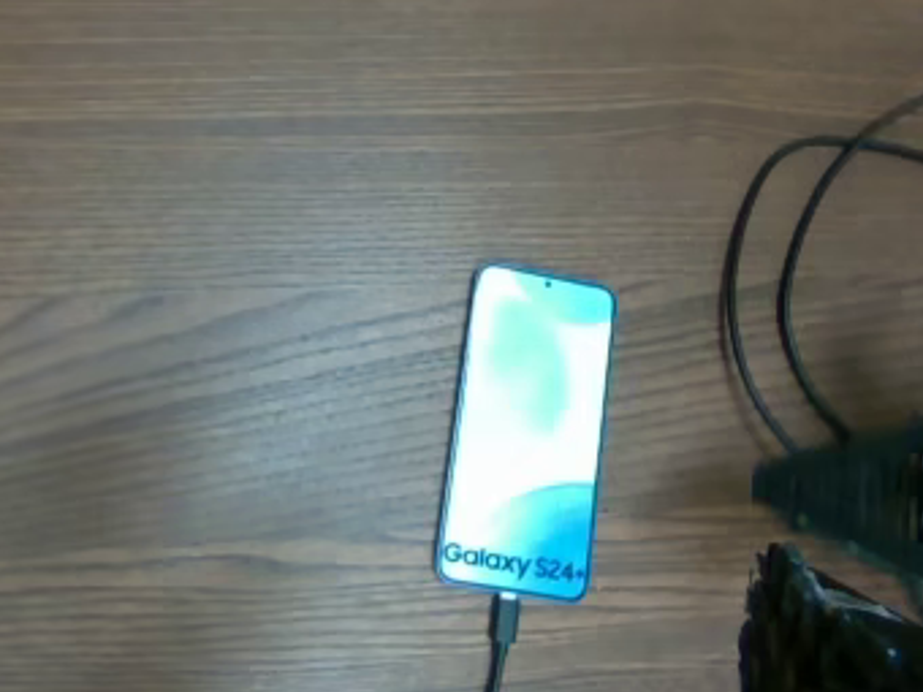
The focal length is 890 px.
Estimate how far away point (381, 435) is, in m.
0.43
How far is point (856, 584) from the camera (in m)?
0.45
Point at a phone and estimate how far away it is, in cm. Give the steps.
Pixel: (533, 386)
Edges: (509, 590), (551, 276)
Size in pixels = sqrt((551 - 509)^2 + (590 - 276)^2) = 317 px
Real size: about 15.7 cm
Distance from the camera = focal length * real size / size in pixels = 890 * 15.7 / 317 = 44.1 cm
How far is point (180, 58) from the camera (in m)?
0.46
